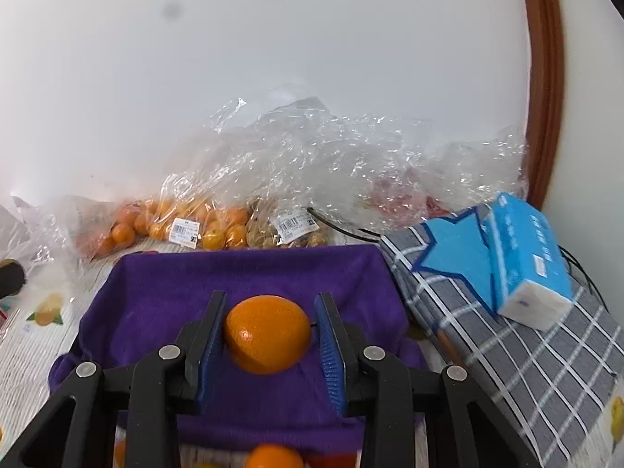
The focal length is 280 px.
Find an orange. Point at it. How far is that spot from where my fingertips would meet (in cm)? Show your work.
Where the fingertips would meet: pixel (274, 305), depth ≈ 12.9 cm
Orange: pixel (268, 334), depth ≈ 9.4 cm
Ahead = object depth − fingertip depth = 9.4 − 12.9 = -3.5 cm
Right of the fingertips ≈ -0.2 cm
Down from the fingertips ≈ 0.1 cm
Distance = √(ahead² + right² + down²) = √((-3.5)² + (-0.2)² + 0.1²) = 3.5 cm
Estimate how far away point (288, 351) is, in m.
0.094
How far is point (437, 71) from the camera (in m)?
0.339
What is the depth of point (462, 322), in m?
0.192
